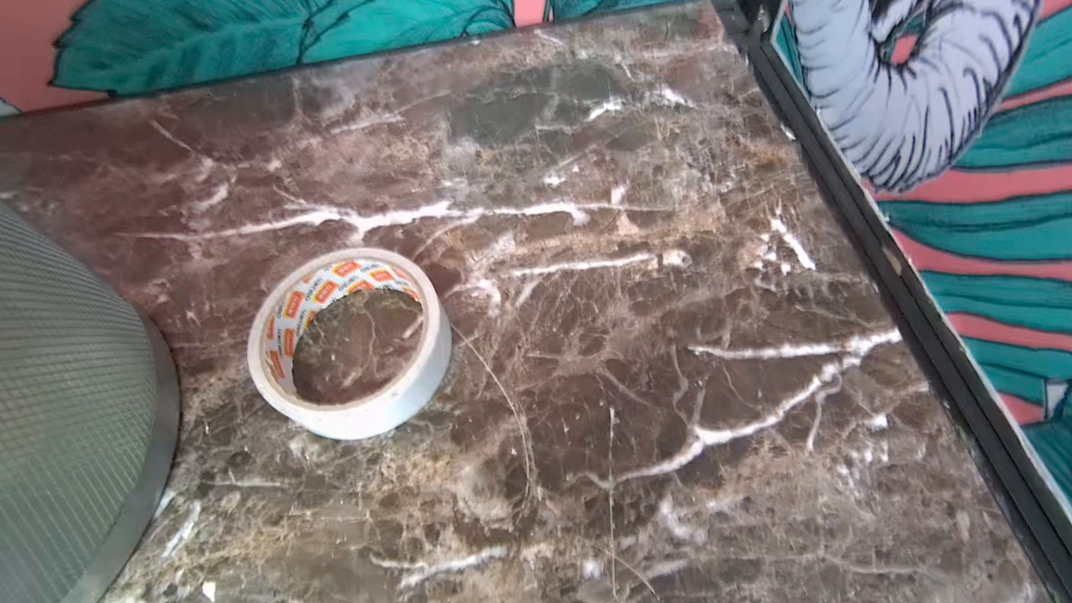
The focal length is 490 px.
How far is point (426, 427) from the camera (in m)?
0.25
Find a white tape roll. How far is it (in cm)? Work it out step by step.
Pixel: (344, 271)
Endpoints: (294, 272), (408, 417)
Span in the image = sqrt((408 - 294)^2 + (417 - 272)^2) = 184 px
True span ≈ 9.5 cm
Depth = focal length * true span / span in the image = 490 * 9.5 / 184 = 25.3 cm
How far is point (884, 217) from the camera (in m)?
0.36
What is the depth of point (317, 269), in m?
0.26
